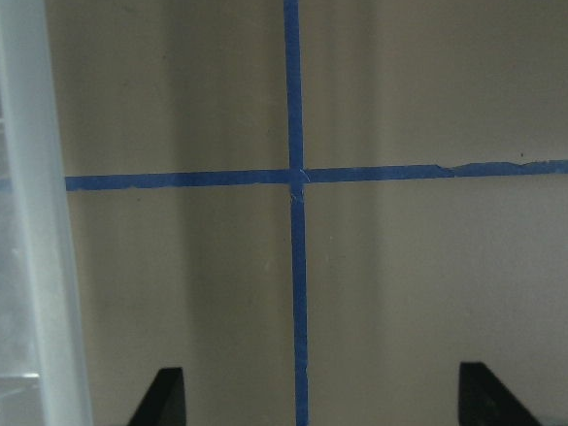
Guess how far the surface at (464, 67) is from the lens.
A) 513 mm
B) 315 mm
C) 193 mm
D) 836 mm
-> B) 315 mm
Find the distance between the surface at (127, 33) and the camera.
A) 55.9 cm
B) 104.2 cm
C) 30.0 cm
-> C) 30.0 cm
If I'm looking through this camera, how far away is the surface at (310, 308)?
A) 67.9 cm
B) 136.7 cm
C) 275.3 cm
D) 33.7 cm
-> D) 33.7 cm
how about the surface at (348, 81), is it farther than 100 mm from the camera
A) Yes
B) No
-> A) Yes
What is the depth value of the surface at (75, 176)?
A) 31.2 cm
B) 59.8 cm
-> A) 31.2 cm
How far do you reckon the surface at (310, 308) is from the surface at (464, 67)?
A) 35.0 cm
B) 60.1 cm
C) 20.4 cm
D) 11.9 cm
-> C) 20.4 cm
